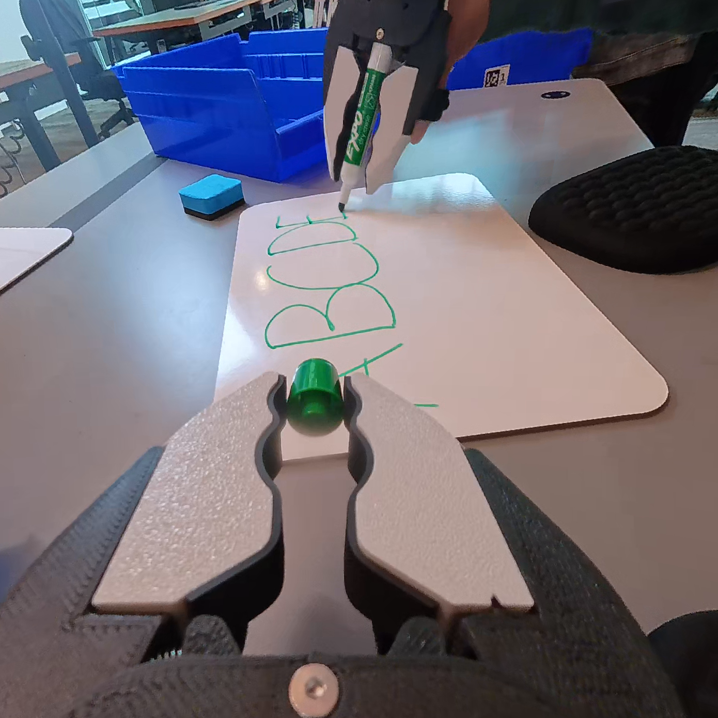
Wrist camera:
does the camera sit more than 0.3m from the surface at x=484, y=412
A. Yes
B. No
B.
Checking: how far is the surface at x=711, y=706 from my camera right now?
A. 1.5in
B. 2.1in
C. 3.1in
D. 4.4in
D.
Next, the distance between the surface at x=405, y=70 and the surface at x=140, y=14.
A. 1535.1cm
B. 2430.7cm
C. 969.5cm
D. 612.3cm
D.
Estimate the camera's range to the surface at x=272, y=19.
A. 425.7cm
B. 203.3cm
A.
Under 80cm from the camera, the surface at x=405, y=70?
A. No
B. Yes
B.
